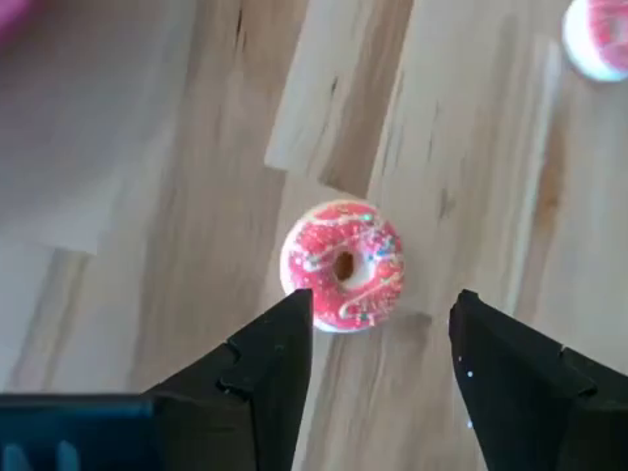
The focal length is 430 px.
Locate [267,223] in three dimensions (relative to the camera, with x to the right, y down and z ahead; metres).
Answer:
(-0.017, -0.005, 0.162)

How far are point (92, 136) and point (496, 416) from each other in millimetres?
145

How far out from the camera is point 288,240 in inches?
5.83

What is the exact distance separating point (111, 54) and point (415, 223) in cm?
13.0

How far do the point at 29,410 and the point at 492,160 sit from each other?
200mm

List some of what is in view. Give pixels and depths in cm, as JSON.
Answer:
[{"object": "donut", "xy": [342, 266], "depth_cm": 15.1}]

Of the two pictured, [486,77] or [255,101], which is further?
[486,77]

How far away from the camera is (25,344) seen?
0.136 meters

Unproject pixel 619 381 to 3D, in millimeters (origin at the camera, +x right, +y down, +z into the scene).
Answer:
(46, 22, 59)

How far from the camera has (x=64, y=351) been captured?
13.9 cm

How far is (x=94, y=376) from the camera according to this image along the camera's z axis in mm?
141

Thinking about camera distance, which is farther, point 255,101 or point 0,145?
point 255,101

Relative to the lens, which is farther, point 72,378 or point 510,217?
point 510,217

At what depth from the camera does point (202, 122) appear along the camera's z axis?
0.517 feet

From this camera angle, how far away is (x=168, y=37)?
15.6 centimetres

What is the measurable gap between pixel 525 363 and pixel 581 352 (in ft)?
0.577

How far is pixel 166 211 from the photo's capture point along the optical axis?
15.2 centimetres

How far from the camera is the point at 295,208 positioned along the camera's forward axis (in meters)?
0.166
